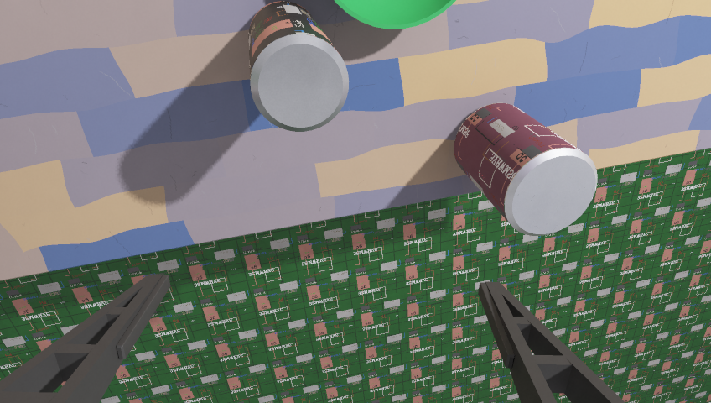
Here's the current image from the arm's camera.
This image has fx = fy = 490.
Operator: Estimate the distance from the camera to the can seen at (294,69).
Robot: 25.3 cm.
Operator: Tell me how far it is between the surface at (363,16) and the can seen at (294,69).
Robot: 11.1 cm.
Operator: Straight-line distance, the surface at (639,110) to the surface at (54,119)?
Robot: 51.2 cm.
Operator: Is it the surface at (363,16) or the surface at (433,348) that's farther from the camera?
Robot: The surface at (433,348).
